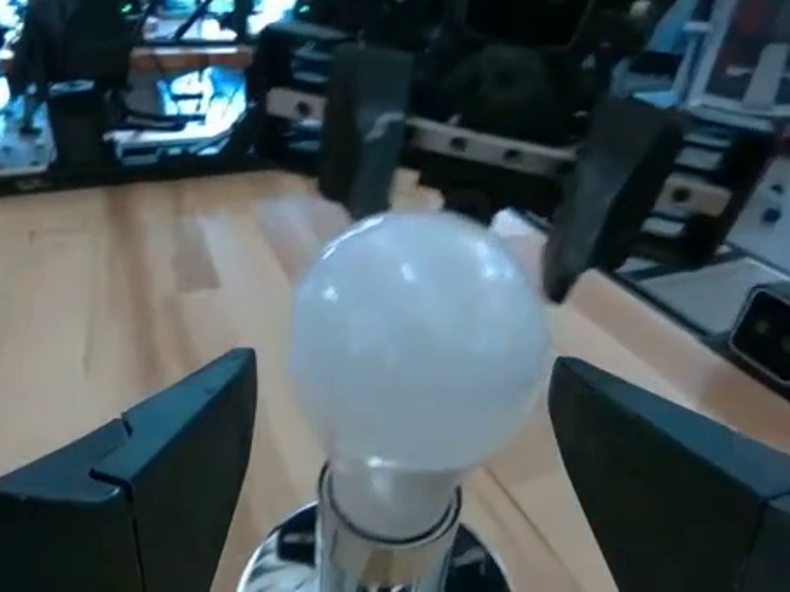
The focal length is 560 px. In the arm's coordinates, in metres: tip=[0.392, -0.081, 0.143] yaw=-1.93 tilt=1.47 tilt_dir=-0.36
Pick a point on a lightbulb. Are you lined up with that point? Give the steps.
Lightbulb: pixel (421, 349)
Spot straight below the gripper: (406, 383)
Offset right in the image ~ 0.001 m
Offset up in the image ~ -0.014 m (measured in the arm's xy plane; from this camera angle, the point appears above the landing spot)
Image right, in the arm's axes = (cos(yaw), sin(yaw)) = (cos(-1.93), sin(-1.93)) = (-0.352, -0.936)
Image up, in the arm's axes = (-sin(yaw), cos(yaw)) = (0.936, -0.352)
Move = offset right * image right + offset up * image up = 0.001 * (-0.352, -0.936) + (-0.014) * (0.936, -0.352) = (-0.013, 0.004) m
Goal = tip + move = (0.392, -0.081) + (-0.013, 0.004) = (0.379, -0.077) m
Length of the move = sqrt((-0.013)**2 + 0.004**2) = 0.014 m
Lined up (within 0.02 m)? 0.014 < 0.02, so yes
